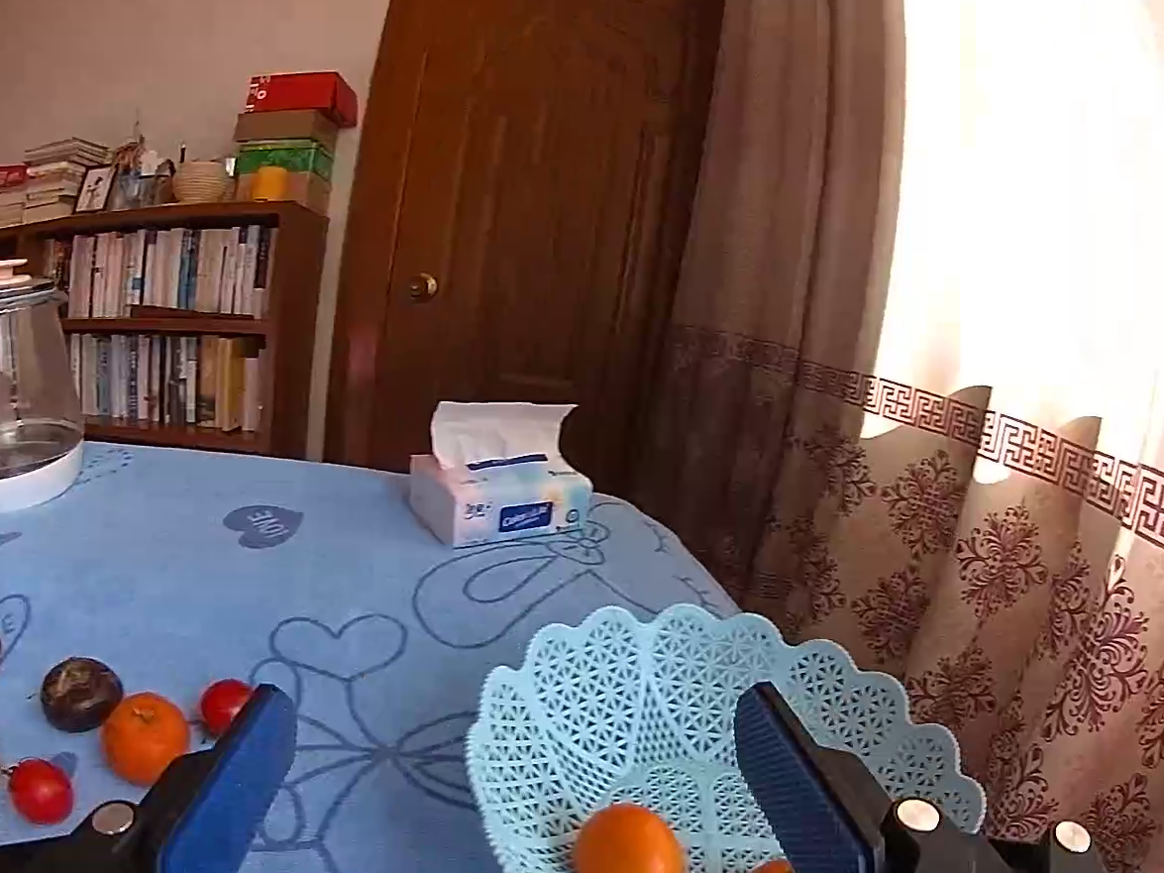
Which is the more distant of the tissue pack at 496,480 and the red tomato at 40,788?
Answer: tissue pack
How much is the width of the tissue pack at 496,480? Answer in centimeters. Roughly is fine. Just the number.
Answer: 14
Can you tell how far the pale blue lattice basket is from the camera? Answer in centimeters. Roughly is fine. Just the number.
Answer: 28
